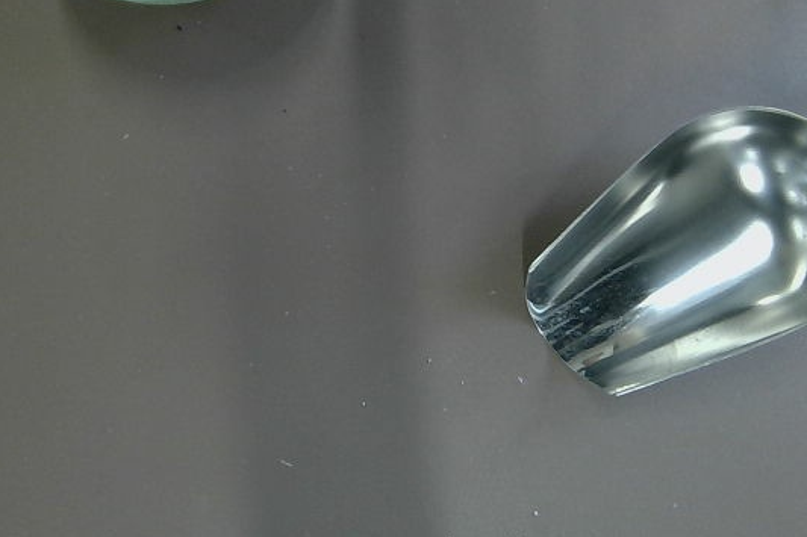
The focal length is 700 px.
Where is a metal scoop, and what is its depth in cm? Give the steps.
Pixel: (733, 233)
Endpoints: (704, 118), (792, 328)
Span in the image = √((792 - 704)² + (328 - 118)²) = 228 px
True span ≈ 9.7 cm
Distance from the camera = focal length · true span / span in the image = 700 · 9.7 / 228 = 29.8 cm
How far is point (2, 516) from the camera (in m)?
0.336
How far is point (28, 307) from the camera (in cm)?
33.7
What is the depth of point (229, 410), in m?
0.333
